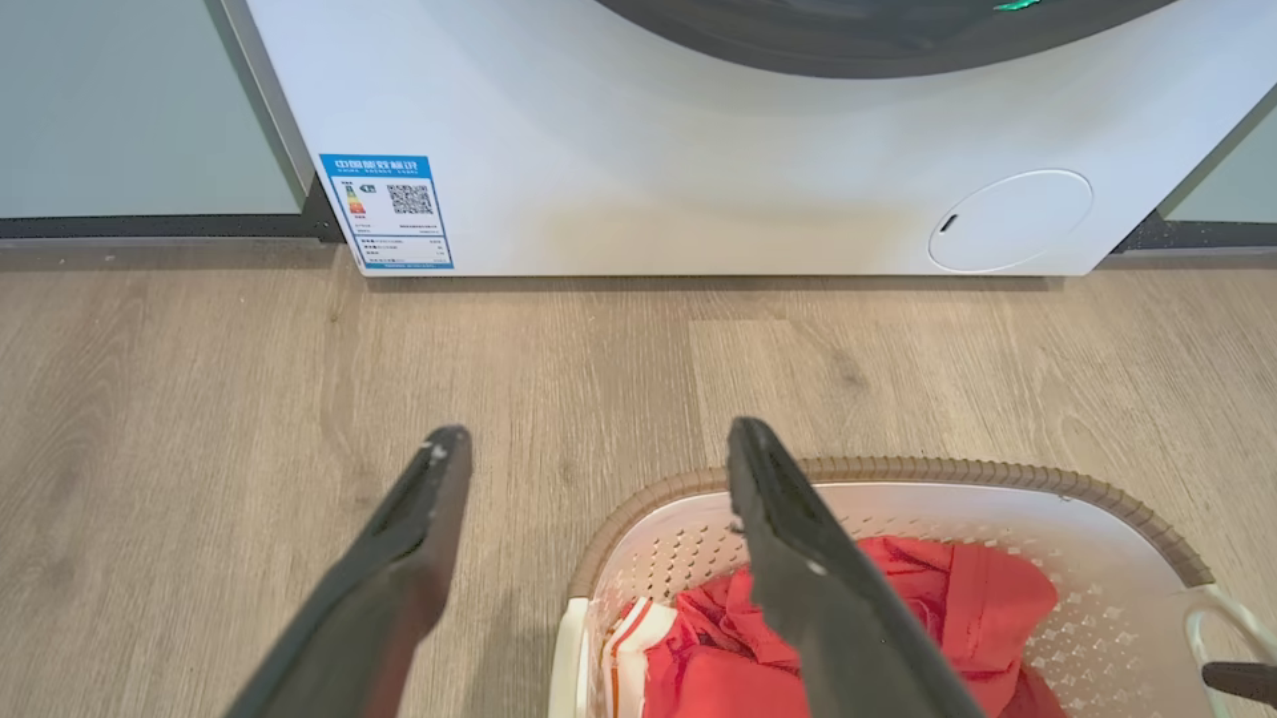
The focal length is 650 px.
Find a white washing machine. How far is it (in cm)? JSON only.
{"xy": [624, 87], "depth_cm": 35.7}
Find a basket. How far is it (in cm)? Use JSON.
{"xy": [1115, 648], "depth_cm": 30.4}
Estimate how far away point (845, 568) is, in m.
0.070
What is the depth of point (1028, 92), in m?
0.371
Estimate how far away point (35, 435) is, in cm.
45.0
